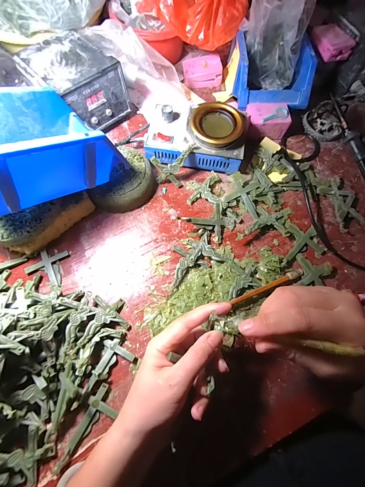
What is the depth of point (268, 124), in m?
0.372
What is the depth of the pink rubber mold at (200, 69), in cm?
44.1
